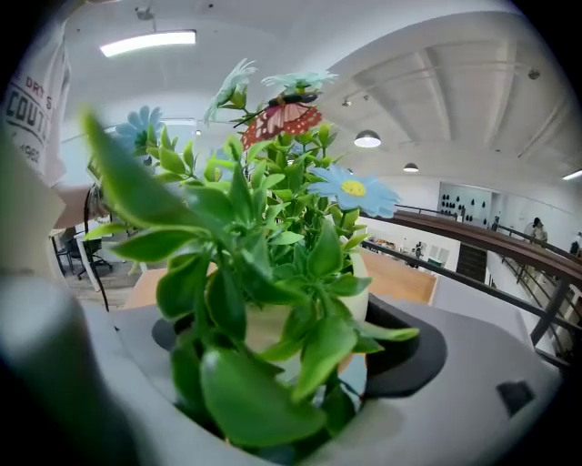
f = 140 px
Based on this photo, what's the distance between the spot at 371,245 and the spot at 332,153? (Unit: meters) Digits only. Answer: 6.61
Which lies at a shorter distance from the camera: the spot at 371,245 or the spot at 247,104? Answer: spot at 371,245
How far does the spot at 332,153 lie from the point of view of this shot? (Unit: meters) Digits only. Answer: 6.00
